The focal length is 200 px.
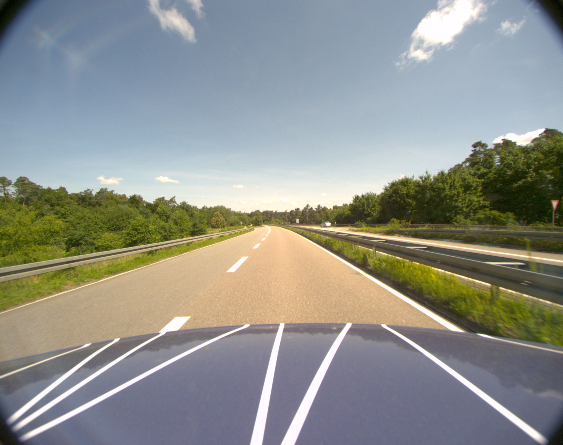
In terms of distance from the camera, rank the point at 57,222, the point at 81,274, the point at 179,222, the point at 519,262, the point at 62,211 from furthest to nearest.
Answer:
the point at 62,211 → the point at 179,222 → the point at 57,222 → the point at 519,262 → the point at 81,274

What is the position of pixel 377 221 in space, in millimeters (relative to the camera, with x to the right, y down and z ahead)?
(19771, -701, 41234)

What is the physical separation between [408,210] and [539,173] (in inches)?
535

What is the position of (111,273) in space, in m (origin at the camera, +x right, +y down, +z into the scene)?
(-5.82, 1.66, 6.74)

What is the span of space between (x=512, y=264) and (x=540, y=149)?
112 ft

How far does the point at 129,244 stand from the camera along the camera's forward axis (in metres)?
36.5

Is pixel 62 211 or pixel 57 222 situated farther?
pixel 62 211

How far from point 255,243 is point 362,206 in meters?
36.9

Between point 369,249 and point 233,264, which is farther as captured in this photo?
point 233,264

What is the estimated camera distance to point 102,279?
6393 millimetres

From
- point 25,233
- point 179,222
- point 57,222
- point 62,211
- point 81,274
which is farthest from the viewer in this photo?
point 62,211

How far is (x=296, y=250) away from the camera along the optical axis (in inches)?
455

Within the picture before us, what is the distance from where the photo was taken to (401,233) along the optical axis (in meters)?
16.6

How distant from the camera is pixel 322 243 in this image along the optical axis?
13044 mm

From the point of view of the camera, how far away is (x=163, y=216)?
50.6 metres

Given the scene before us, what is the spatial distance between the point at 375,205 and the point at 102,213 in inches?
2521

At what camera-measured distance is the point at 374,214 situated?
42.6m

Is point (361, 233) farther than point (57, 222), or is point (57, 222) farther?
point (57, 222)

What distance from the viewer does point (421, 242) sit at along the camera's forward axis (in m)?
12.5

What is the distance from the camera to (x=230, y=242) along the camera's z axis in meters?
18.7

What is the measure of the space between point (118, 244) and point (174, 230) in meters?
11.1

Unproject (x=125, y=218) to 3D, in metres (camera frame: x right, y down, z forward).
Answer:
(-37.44, -1.41, 47.16)

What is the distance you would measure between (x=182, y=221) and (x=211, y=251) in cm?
3847
